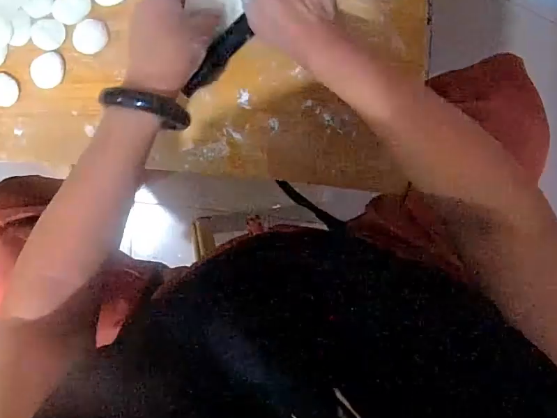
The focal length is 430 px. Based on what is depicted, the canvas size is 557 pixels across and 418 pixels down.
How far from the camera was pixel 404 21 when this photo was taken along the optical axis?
1.474 feet

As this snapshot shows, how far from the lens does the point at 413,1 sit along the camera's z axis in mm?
443

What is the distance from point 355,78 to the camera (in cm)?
35.8

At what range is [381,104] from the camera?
344 millimetres

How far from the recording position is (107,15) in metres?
0.396

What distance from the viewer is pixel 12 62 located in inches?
15.29

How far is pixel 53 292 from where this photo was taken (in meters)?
0.268

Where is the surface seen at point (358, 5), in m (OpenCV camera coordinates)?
(0.102, -0.220, 0.435)

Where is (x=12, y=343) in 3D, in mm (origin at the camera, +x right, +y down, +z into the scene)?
(-179, 93, 244)

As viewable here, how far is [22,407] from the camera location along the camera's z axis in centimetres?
20.3

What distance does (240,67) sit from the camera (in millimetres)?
441

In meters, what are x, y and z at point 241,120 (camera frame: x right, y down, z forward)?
(-0.036, -0.092, 0.447)
